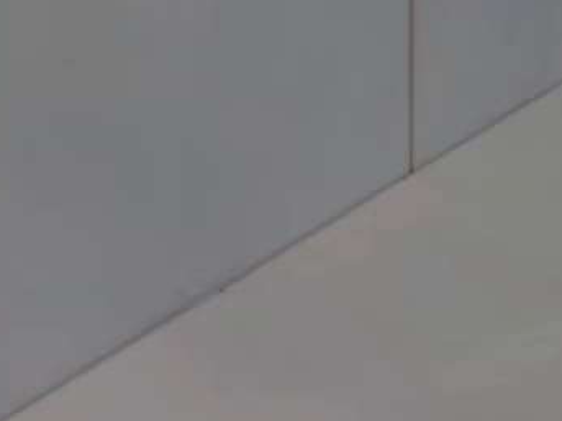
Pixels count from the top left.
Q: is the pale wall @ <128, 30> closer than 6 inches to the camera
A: nope
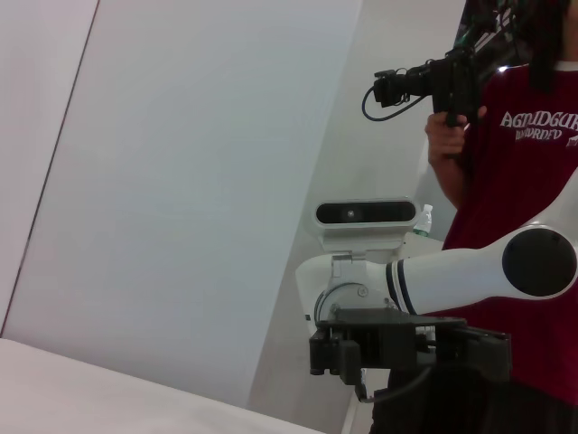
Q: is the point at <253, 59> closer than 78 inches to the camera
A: yep
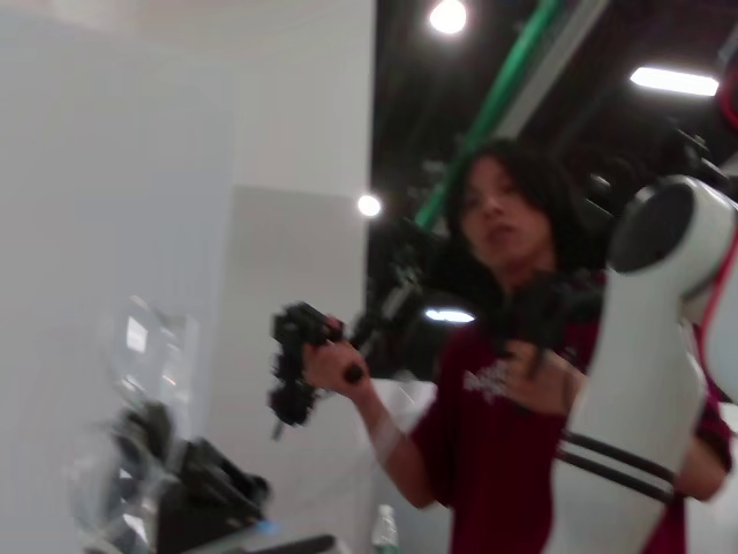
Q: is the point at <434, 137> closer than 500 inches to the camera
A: yep
